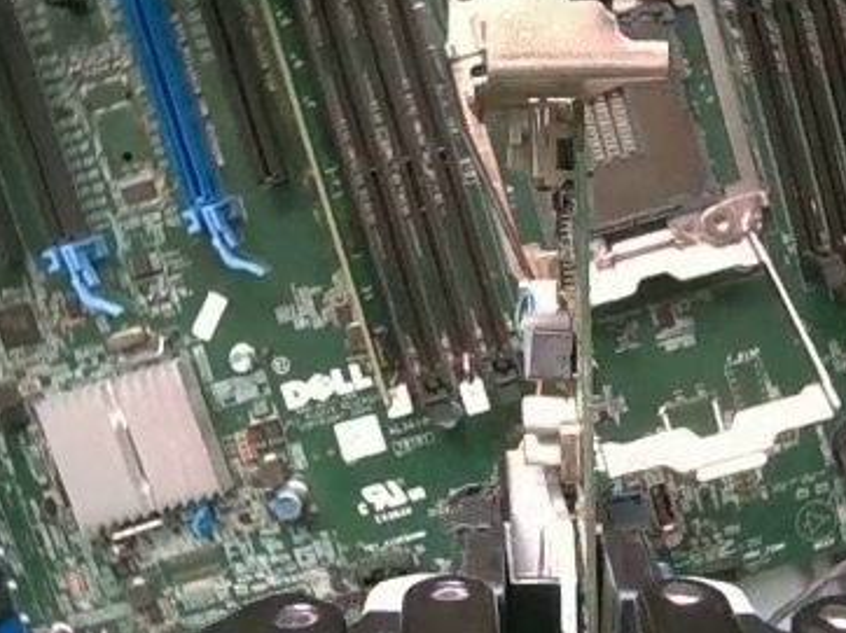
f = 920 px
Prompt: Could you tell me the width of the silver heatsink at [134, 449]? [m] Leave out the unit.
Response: 0.045

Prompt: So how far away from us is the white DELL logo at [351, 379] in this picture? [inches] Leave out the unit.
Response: 10.7

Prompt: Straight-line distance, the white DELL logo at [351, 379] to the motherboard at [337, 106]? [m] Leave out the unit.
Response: 0.080

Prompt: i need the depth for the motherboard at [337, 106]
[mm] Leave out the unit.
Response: 258

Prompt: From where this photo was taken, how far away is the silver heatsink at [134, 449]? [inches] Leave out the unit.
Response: 10.4

